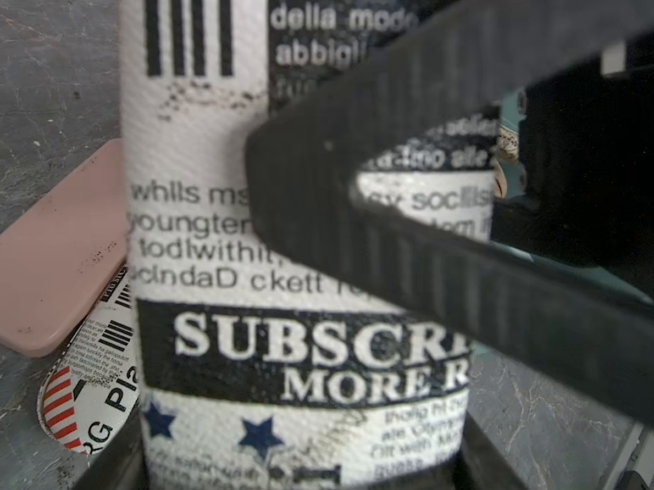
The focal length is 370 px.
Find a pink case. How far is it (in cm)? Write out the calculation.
Pixel: (24, 291)
Edge pixels: (24, 213), (98, 294)
Size in pixels = √((98 − 24)² + (294 − 213)²) = 110 px
Actual size ≈ 7.3 cm
Depth = focal length × actual size / size in pixels = 370 × 7.3 / 110 = 24.6 cm
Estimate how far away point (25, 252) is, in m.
0.241
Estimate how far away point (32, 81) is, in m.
0.343
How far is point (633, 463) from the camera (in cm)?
43.1
